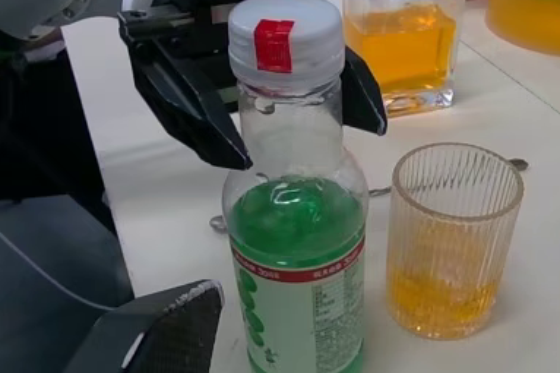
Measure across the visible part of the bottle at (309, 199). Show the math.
Real size: about 5.8 cm
Opposite edges: (222, 199), (367, 199)
Size in the image = 367 - 222 = 145 px
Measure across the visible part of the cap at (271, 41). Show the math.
Real size: about 3.7 cm
Opposite edges: (230, 41), (344, 41)
Size in the image = 344 - 230 = 114 px
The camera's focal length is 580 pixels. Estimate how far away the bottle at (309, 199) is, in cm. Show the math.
Distance from the camera = focal length * real size / size in the image = 580 * 5.8 / 145 = 23.2 cm
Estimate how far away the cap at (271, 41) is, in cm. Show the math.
Distance from the camera = focal length * real size / size in the image = 580 * 3.7 / 114 = 18.8 cm
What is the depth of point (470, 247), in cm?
28.6
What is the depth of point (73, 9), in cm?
30.7
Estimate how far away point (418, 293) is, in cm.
31.6
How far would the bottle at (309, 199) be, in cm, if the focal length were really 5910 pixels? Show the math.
Distance from the camera = focal length * real size / size in the image = 5910 * 5.8 / 145 = 236.4 cm
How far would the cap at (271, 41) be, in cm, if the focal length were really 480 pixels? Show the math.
Distance from the camera = focal length * real size / size in the image = 480 * 3.7 / 114 = 15.6 cm
